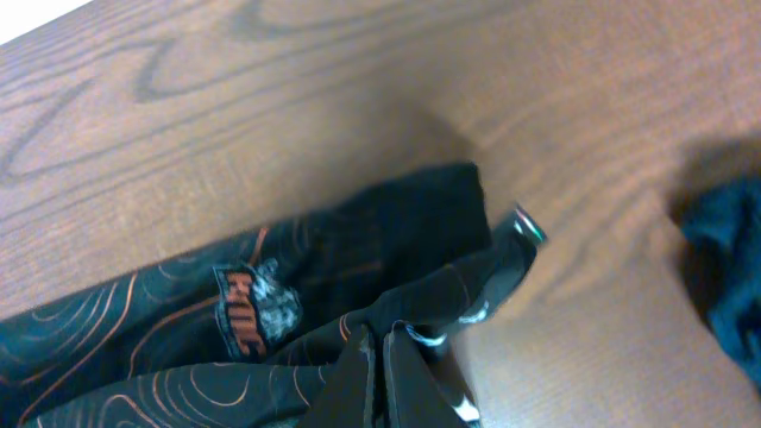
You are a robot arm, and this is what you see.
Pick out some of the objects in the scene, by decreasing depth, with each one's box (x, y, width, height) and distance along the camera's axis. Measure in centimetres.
1. dark blue cloth: [0, 163, 545, 264]; 25.7 cm
2. dark blue cloth: [683, 180, 78, 208]; 20.8 cm

